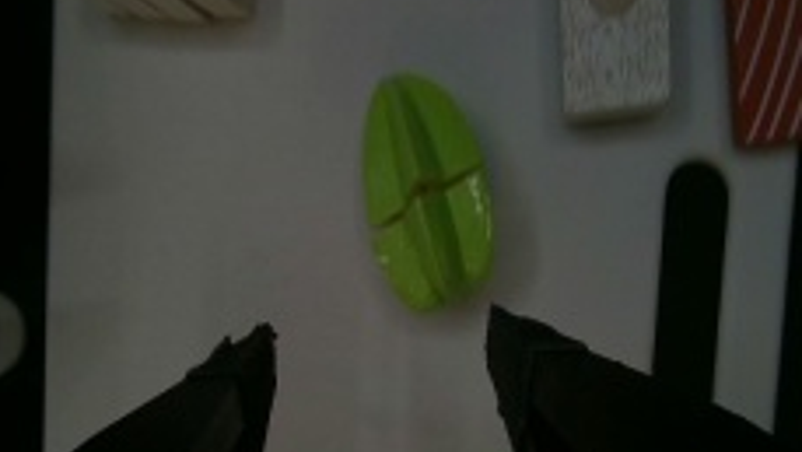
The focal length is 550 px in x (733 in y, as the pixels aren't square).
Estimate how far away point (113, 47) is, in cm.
29.0
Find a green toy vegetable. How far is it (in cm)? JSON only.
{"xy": [425, 183], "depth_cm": 19.1}
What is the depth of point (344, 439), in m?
0.26
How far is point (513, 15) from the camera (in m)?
0.23
